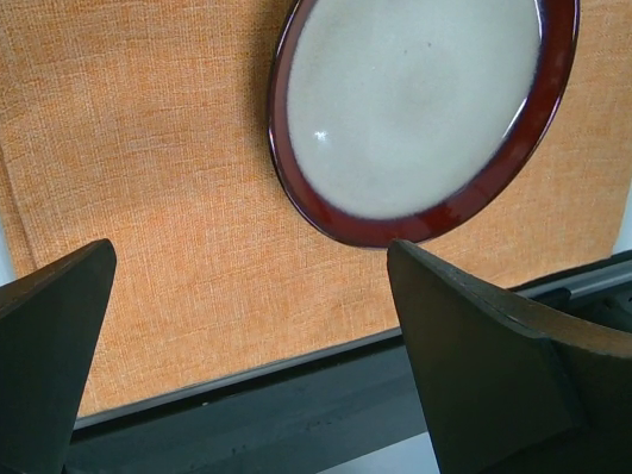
> Figure out the distance from the fingertips to the orange cloth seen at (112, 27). Report lengths in cm. Reply in plain English.
Close to 12.2 cm.
> how far to the red-rimmed plate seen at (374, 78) from the fingertips
Report lengths in cm. Reply in plain English.
approx 14.8 cm
